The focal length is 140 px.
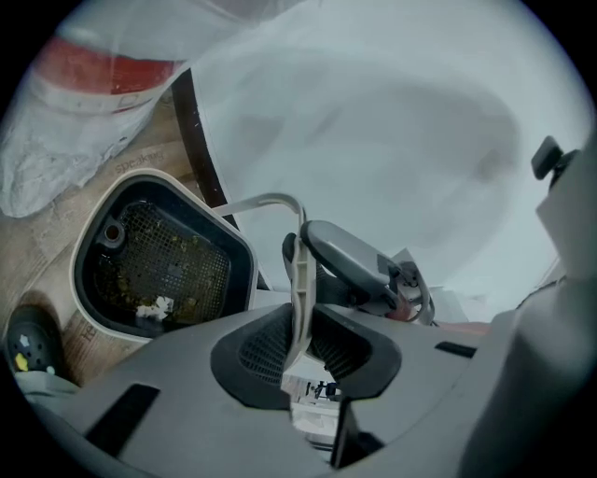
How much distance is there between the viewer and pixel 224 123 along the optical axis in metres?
0.252

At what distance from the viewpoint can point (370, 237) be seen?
1.144 ft

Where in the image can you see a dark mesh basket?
(163, 262)

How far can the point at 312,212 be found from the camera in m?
0.344

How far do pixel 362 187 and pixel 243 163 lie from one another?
0.921 feet

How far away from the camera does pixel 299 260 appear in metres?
0.111

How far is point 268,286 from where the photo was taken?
568mm

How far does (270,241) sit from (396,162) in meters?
0.384

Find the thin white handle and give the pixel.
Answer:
(269, 201)

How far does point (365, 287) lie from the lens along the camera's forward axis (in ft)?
0.344

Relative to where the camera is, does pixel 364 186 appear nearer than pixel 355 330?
No

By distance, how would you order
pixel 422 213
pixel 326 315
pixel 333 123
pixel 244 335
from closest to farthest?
1. pixel 244 335
2. pixel 326 315
3. pixel 333 123
4. pixel 422 213

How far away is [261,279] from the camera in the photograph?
552mm

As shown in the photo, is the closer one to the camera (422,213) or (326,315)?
(326,315)

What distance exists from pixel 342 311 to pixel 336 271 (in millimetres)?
29

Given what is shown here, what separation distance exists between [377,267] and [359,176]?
0.239 m

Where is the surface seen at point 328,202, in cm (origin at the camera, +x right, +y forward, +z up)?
(6.9, 32.1, 8.5)

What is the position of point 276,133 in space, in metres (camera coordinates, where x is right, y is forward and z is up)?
(-0.048, 0.254, 0.222)

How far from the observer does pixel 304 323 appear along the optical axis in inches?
3.79
